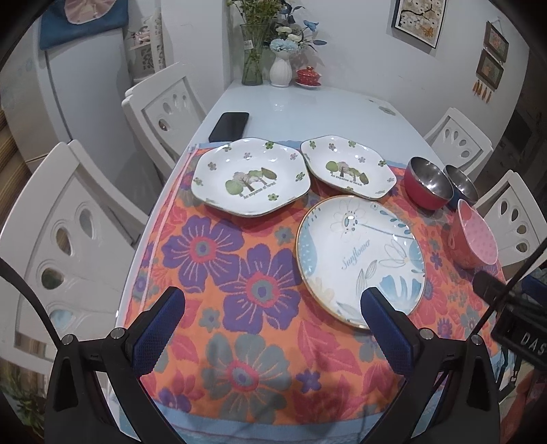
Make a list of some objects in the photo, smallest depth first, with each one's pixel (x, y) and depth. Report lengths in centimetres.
orange floral tablecloth: [250, 343], 20.7 cm
round blue floral plate: [346, 246], 28.4 cm
white plate with trees: [251, 177], 35.5 cm
red metal bowl: [426, 184], 36.1 cm
white plate with trees: [351, 167], 39.9 cm
white chair: [163, 110], 44.8 cm
black smartphone: [230, 127], 47.5 cm
white vase: [281, 72], 67.9 cm

